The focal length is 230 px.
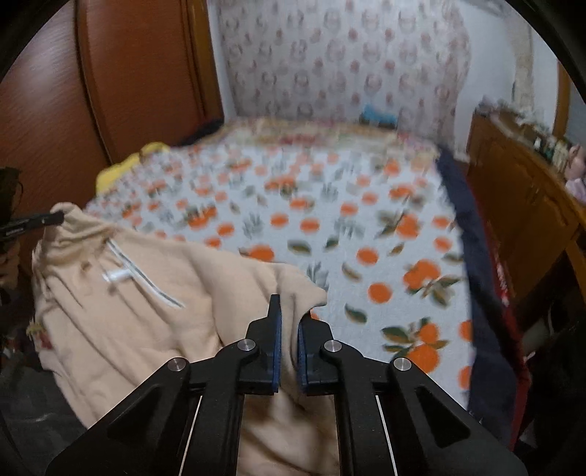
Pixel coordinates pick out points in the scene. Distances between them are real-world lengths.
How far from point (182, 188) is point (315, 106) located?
6.386 ft

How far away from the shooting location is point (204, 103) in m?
1.21

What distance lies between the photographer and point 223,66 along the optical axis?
1715mm

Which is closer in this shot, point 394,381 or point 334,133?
point 394,381

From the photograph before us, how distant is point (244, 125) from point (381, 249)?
4.549ft

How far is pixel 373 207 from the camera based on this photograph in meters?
0.26

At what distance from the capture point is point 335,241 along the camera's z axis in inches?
8.76

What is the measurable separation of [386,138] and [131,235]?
131.0cm

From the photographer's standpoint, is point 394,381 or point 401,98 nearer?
point 394,381

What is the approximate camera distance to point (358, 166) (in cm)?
32.8

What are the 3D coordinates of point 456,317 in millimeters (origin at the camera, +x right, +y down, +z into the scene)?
(148, 65, 147)

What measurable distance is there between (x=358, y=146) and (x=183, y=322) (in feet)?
3.78

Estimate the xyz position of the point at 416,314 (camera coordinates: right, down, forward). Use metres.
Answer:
(0.109, 0.060, 0.159)

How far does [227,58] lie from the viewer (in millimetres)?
1634

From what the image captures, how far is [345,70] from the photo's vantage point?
147.6 cm

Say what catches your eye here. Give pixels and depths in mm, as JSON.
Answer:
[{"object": "garment", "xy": [128, 315], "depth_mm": 171}]

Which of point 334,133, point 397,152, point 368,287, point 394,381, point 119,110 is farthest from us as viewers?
point 334,133

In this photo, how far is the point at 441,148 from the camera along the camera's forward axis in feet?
3.47
